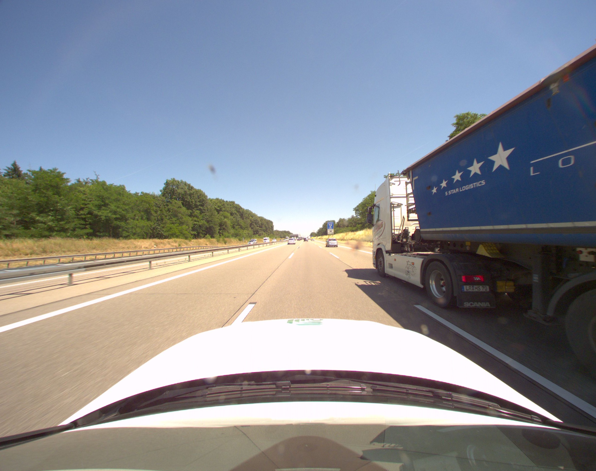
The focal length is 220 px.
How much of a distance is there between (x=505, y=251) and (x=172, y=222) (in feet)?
238

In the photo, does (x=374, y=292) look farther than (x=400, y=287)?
No

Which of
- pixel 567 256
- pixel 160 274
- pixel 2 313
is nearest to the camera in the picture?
pixel 567 256

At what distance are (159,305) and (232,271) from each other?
5.19 meters

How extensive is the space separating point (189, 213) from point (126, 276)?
66.4m

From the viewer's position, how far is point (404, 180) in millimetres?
6984

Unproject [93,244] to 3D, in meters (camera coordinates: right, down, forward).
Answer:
(-29.57, 1.38, 31.67)

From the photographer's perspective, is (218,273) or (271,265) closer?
(218,273)

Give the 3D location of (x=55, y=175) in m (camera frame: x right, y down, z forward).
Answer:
(-41.65, -9.78, 37.69)

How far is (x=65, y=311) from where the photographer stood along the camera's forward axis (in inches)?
191

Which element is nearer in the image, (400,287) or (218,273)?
(400,287)

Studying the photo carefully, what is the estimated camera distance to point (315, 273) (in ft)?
31.2

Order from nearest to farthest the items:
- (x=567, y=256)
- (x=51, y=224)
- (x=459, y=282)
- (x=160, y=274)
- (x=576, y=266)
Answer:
(x=576, y=266)
(x=567, y=256)
(x=459, y=282)
(x=160, y=274)
(x=51, y=224)

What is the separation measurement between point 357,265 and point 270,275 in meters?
5.19

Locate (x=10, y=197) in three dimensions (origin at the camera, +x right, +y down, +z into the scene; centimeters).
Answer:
(-4365, -534, 3333)

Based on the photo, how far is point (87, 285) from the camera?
25.7 ft

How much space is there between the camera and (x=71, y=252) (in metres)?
27.7

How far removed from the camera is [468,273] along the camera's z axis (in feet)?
12.9

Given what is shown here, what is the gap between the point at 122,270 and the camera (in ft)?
40.5

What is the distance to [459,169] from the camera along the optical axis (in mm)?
4129

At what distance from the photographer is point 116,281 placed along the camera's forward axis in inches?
333

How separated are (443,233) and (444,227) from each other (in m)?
0.21

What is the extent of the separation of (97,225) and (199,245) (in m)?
20.8
